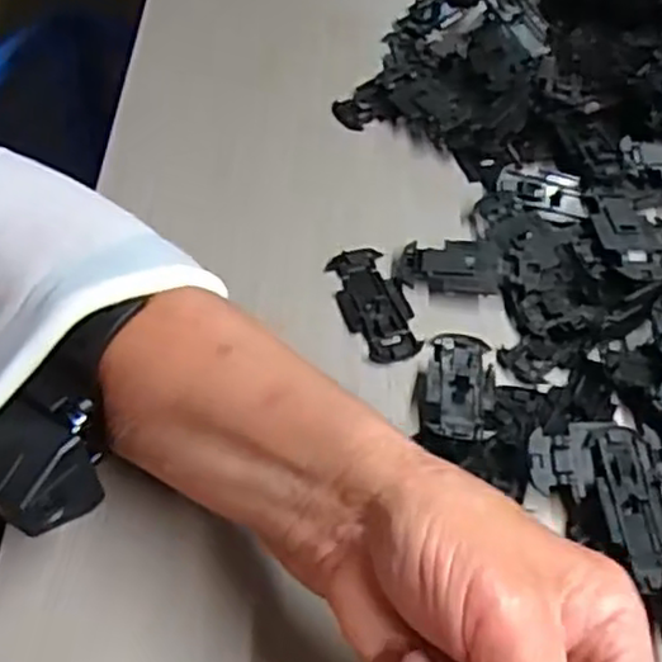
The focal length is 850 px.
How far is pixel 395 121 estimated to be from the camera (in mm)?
471

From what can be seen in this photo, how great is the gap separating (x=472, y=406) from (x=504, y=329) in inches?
1.94

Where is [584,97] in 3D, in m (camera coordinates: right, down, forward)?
(0.136, -0.126, 0.448)

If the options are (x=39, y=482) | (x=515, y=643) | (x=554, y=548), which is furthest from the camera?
(x=39, y=482)

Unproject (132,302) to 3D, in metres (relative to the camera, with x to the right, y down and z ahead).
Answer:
(-0.068, -0.010, 0.298)

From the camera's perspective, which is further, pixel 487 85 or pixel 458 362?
pixel 487 85

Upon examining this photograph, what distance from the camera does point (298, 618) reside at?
0.308 meters

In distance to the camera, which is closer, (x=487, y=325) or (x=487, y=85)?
(x=487, y=325)

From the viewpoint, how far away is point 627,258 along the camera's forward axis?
38.6 cm

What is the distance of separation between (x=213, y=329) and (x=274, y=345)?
0.071 ft

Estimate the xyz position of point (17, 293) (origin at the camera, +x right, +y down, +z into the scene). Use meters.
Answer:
(-0.113, -0.014, 0.312)

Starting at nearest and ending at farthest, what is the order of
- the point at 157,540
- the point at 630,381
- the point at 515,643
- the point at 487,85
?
1. the point at 515,643
2. the point at 157,540
3. the point at 630,381
4. the point at 487,85

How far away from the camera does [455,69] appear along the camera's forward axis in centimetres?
48.4

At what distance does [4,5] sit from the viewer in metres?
1.895

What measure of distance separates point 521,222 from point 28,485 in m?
0.256

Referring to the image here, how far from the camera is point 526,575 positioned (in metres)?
0.229

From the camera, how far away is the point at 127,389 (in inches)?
11.51

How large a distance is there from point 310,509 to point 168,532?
0.074m

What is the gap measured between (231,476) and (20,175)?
0.159 meters

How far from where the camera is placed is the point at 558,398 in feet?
1.220

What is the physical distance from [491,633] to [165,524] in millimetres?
141

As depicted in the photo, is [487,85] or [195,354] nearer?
[195,354]

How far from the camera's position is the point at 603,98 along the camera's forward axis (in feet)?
1.478
